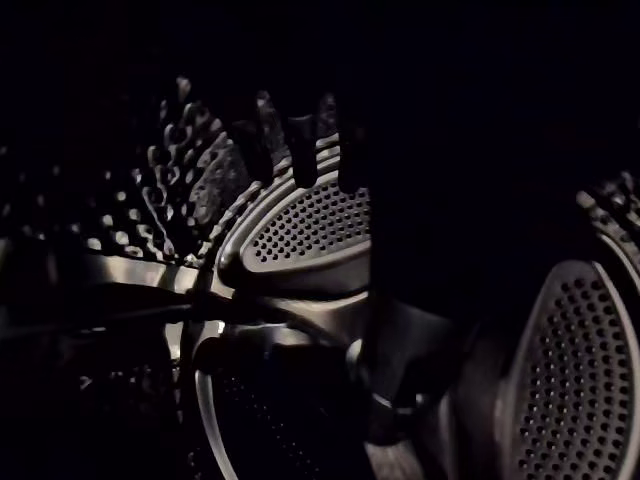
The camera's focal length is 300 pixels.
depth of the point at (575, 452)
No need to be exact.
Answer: 26 cm.
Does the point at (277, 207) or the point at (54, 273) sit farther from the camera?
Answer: The point at (277, 207).
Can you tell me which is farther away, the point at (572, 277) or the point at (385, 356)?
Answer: The point at (572, 277).
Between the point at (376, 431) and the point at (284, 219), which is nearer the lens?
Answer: The point at (376, 431).
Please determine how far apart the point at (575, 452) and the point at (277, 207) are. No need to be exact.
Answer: 42 cm.
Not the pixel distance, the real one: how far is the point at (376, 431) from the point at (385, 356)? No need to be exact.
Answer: 4 cm.
